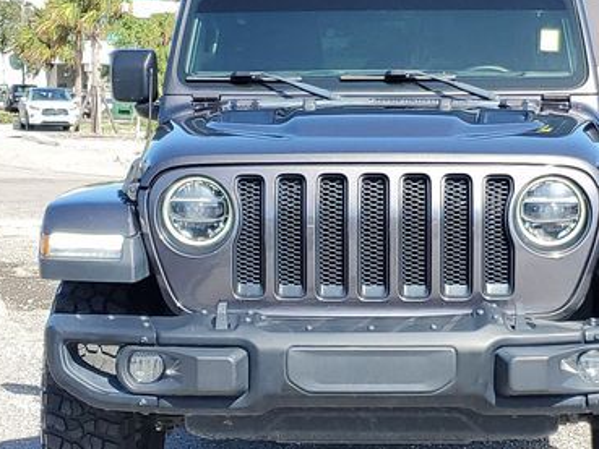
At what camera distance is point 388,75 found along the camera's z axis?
17.9 feet

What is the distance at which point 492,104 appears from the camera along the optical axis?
5282 mm

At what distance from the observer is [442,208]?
4263 millimetres

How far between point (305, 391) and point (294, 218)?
57 centimetres

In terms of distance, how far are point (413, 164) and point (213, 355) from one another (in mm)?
833

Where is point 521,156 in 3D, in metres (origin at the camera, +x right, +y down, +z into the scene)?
(0.67, -0.21, 4.28)

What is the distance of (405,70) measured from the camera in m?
5.54

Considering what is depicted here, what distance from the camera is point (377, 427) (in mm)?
4239

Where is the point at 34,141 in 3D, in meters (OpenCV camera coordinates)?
(-7.27, -2.27, 39.48)

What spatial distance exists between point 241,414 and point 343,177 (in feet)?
2.55

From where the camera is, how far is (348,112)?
4.98 meters

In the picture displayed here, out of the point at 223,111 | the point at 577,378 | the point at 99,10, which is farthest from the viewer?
the point at 99,10

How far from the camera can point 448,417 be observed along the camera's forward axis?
4195 mm

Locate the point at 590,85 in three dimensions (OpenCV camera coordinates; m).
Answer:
(1.14, -0.55, 5.54)

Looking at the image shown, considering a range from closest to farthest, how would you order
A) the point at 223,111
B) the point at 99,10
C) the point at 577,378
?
the point at 577,378
the point at 223,111
the point at 99,10

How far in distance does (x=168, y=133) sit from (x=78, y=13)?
4808 centimetres

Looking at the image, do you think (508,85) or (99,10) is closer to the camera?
(508,85)

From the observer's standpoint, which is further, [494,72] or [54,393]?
[494,72]

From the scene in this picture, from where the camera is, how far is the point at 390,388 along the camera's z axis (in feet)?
13.2

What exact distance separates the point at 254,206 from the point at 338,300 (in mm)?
385

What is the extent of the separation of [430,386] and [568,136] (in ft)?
3.41

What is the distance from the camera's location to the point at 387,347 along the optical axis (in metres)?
4.02

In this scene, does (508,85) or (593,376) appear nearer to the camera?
(593,376)
